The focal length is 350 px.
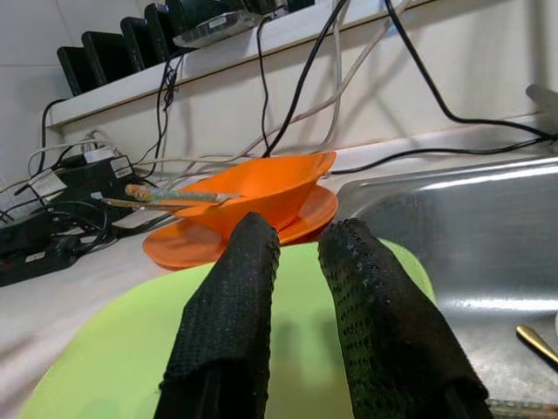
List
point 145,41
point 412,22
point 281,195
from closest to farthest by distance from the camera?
point 281,195, point 412,22, point 145,41

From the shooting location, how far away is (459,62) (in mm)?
450

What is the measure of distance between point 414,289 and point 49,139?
89.7 cm

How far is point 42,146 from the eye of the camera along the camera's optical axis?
2.489 feet

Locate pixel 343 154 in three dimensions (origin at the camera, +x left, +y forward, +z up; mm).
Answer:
(-101, 541, 80)

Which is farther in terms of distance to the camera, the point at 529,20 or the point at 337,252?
the point at 529,20

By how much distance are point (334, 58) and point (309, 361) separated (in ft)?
1.475

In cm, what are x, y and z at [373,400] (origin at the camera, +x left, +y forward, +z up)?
(-1.8, 6.5, -3.6)

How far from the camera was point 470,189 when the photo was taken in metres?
0.399

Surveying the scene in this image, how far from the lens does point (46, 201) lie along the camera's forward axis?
2.047 ft

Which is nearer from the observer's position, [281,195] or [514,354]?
[281,195]

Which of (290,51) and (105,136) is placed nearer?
(290,51)

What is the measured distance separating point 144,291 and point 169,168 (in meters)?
0.433

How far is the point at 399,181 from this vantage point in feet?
1.441

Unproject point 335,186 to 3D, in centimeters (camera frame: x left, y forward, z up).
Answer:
(-8.0, 49.0, 2.8)

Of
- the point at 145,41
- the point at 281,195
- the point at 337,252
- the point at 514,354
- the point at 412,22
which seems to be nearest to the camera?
the point at 337,252

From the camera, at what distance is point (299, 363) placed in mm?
172

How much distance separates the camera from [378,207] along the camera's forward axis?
405 millimetres

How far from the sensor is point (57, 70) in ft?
2.620

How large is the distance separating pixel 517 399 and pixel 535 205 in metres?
0.198

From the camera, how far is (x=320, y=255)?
0.107 metres

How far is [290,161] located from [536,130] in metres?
0.299

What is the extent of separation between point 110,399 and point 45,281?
0.316 metres
